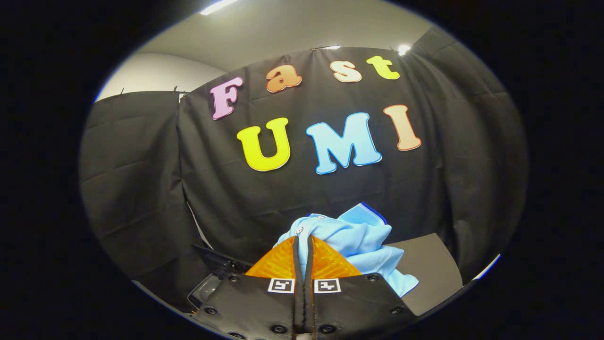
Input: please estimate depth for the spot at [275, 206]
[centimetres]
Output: 83 centimetres.
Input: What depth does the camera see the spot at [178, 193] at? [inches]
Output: 28 inches.
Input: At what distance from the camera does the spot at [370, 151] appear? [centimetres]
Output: 74 centimetres.
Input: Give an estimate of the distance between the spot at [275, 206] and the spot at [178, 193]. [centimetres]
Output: 67 centimetres.
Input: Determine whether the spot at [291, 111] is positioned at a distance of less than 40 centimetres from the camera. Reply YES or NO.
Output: NO.
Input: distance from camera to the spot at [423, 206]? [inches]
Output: 28 inches.
